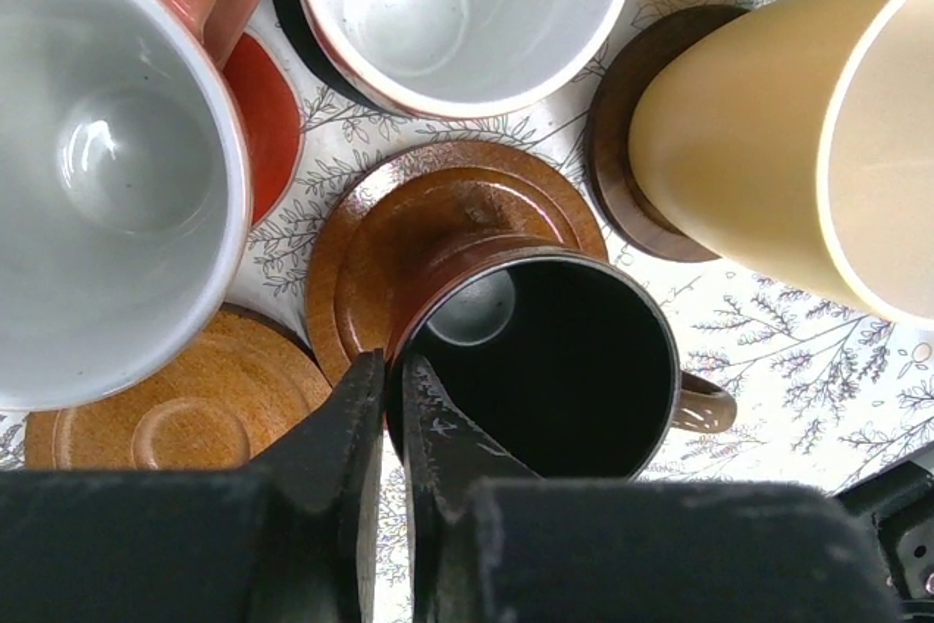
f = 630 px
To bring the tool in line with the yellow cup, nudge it right.
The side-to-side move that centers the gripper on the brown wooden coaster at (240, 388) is 2.1 inches left.
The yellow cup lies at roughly 4.7 inches from the camera.
